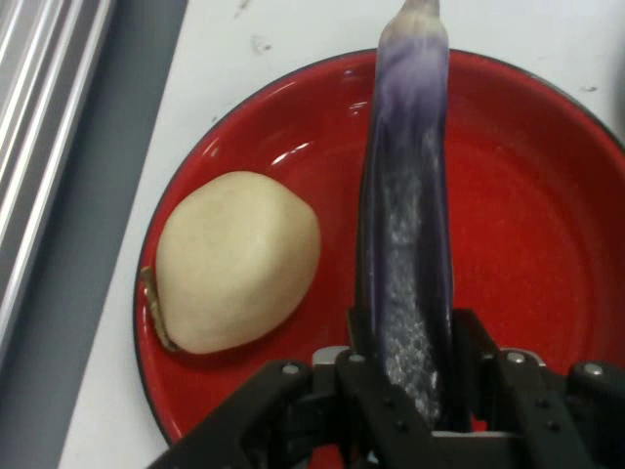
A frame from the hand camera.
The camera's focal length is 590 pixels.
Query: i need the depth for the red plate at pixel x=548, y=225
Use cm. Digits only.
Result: 28.6
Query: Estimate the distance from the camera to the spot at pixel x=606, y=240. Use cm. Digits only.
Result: 26.6
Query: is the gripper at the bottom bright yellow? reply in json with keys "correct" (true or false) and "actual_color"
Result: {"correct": false, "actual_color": "black"}
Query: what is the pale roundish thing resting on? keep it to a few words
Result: a red dish
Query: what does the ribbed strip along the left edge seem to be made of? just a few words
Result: shiny metal, it seems
